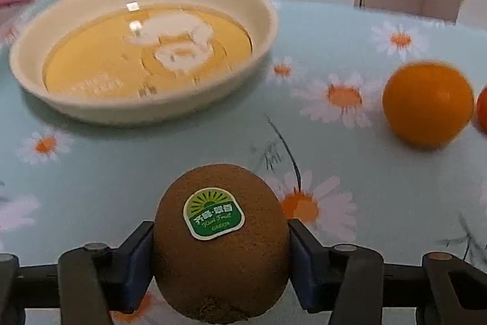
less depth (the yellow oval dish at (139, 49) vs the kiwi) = kiwi
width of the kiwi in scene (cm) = 4.3
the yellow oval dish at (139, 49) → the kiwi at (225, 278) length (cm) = 25.0
